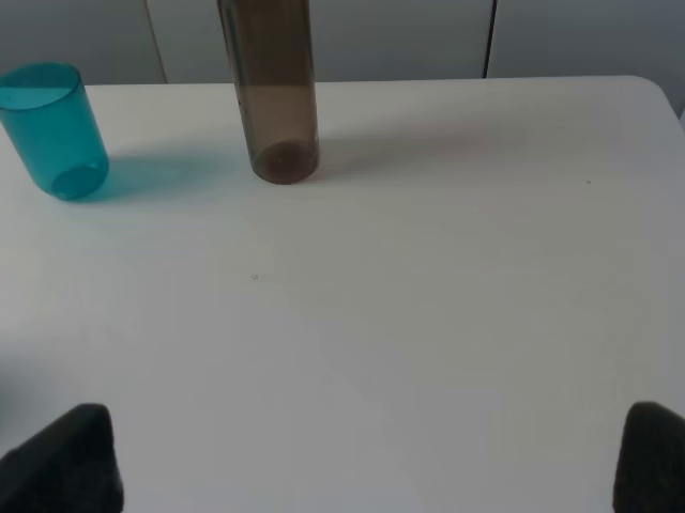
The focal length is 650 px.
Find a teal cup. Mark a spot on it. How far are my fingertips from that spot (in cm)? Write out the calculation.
Where the fingertips would meet: pixel (358, 419), depth ≈ 12.0 cm
Teal cup: pixel (51, 128), depth ≈ 50.3 cm
Ahead = object depth − fingertip depth = 50.3 − 12.0 = 38.3 cm
Right of the fingertips ≈ -22.6 cm
Down from the fingertips ≈ -12.9 cm
Distance = √(ahead² + right² + down²) = √(38.3² + (-22.6)² + (-12.9)²) = 46.3 cm
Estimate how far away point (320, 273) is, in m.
0.491
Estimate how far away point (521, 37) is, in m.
0.781
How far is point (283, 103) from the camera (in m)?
0.508
